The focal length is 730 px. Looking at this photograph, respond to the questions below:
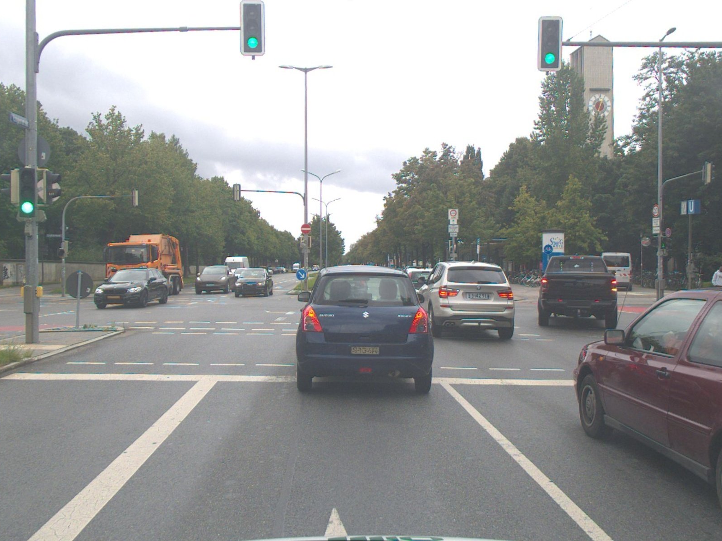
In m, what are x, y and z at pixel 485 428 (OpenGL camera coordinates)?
(1.20, -1.46, -7.07)

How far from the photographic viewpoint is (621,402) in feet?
20.2

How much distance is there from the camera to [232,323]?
63.6 ft

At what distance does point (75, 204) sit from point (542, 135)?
4592cm

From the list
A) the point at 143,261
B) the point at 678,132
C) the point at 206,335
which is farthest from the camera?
the point at 678,132

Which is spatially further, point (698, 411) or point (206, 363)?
point (206, 363)

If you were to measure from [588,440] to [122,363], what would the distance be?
7.36 meters

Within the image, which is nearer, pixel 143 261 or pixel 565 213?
pixel 143 261

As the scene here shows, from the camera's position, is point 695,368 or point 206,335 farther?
point 206,335

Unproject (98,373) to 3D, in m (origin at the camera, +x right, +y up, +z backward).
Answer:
(-3.69, -1.38, -10.20)

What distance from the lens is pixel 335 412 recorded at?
25.2ft

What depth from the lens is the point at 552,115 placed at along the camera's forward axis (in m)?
75.1

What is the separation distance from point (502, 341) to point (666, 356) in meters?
10.1

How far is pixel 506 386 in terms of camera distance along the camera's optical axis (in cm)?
961

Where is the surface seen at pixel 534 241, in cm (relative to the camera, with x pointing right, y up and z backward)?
(1359, 213, -5724)

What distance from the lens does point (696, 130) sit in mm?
49528

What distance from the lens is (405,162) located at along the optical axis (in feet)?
261

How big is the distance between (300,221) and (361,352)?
34780 mm

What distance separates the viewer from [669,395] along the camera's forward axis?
525 cm

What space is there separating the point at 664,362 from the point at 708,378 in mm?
682

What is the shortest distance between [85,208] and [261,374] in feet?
151

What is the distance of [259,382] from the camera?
9484 millimetres

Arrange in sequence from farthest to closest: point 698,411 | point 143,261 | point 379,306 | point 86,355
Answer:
point 143,261 → point 86,355 → point 379,306 → point 698,411
